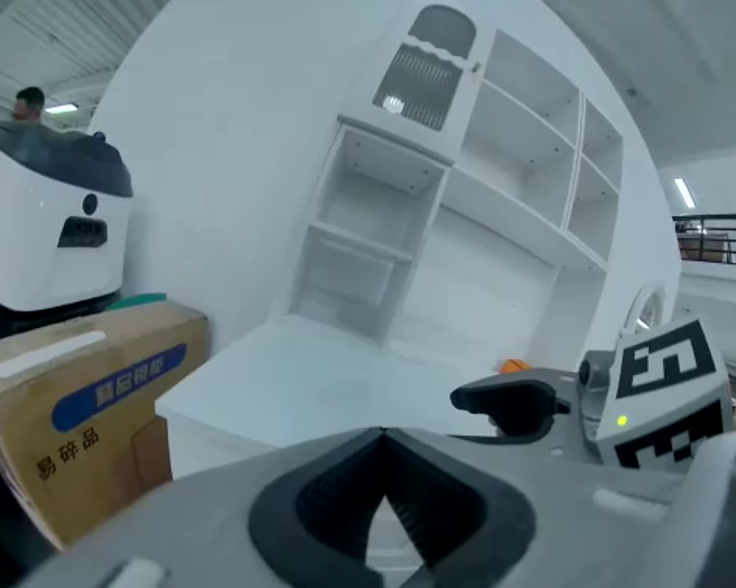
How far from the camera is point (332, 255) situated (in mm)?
751

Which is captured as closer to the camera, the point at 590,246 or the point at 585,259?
the point at 585,259

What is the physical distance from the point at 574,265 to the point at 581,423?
933 millimetres

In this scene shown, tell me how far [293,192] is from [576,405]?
2.697 feet

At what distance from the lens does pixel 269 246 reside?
0.731 meters

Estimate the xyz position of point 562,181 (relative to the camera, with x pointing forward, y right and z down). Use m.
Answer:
(0.598, 0.630, -0.384)

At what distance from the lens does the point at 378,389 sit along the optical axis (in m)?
0.365

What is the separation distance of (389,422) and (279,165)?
31.36 inches

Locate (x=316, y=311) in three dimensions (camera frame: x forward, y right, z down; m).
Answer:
(0.766, -0.170, 0.058)

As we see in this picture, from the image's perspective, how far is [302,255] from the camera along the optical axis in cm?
56.7

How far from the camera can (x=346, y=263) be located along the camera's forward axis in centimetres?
75.8

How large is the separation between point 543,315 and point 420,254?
0.731 meters

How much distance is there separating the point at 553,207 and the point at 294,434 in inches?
35.47

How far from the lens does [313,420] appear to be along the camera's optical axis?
24.0cm

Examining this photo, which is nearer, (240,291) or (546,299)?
(240,291)

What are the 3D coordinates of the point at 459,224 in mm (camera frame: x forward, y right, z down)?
(793, 325, -251)

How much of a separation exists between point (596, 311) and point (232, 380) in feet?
3.468

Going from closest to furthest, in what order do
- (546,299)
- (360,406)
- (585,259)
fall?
(360,406)
(585,259)
(546,299)

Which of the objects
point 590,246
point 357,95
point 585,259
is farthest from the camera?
point 590,246

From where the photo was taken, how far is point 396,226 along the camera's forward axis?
0.767 m

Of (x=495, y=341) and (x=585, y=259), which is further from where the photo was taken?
(x=495, y=341)

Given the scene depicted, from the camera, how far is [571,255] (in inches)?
26.07

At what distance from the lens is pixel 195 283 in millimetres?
718
